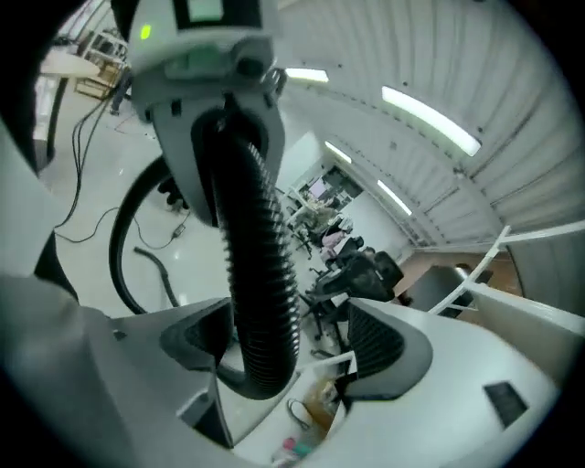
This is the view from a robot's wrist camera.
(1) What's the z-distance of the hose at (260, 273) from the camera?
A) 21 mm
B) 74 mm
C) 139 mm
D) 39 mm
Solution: B
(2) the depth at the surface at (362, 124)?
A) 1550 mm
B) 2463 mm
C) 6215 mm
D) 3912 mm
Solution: B
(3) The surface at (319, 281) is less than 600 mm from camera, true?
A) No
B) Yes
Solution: A
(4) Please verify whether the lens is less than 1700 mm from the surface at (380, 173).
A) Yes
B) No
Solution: B
